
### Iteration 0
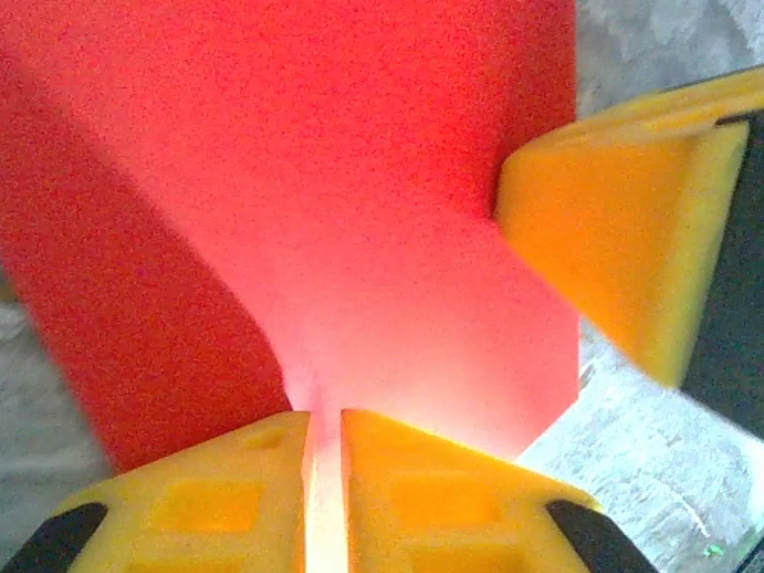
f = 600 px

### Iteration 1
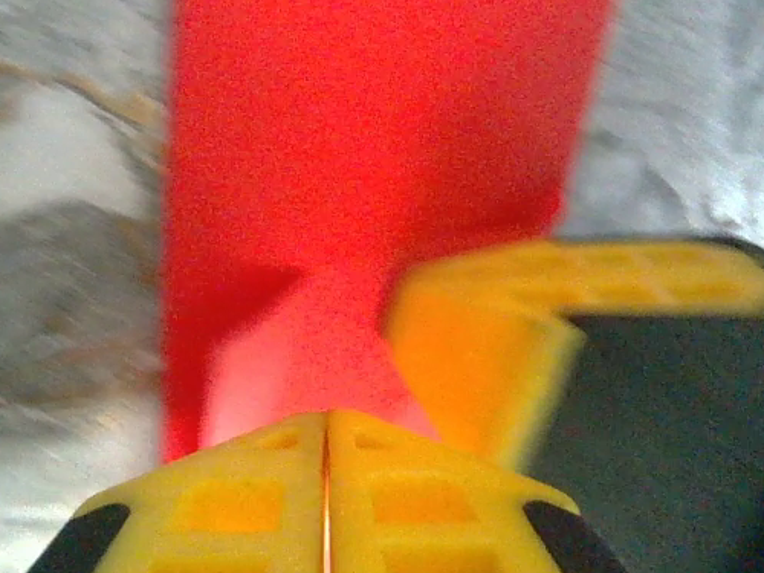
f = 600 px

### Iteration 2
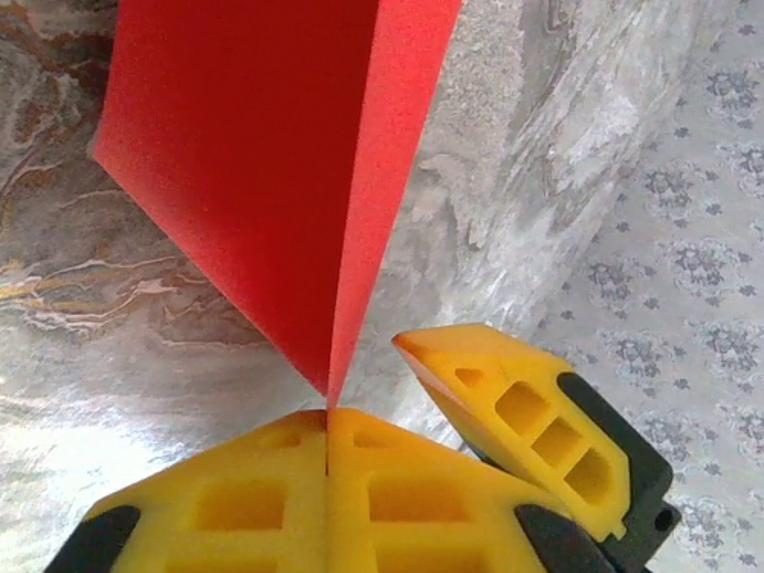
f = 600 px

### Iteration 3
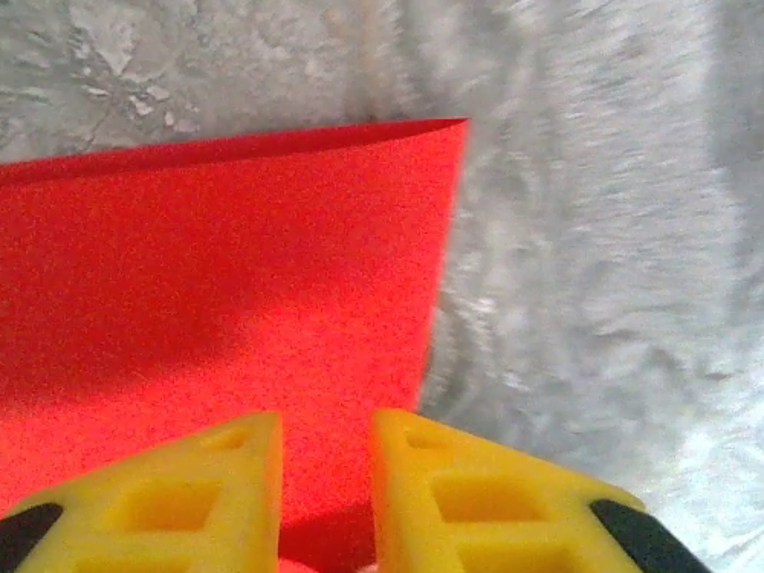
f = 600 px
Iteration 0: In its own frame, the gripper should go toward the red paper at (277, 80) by 6 mm left and 55 mm up.
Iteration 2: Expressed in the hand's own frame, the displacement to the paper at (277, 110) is 5 mm left, 55 mm up and 8 mm back.
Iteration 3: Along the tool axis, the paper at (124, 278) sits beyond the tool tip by 6 mm.
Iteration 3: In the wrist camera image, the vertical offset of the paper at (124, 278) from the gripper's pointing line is 26 mm up.
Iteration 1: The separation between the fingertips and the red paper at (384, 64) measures 62 mm.
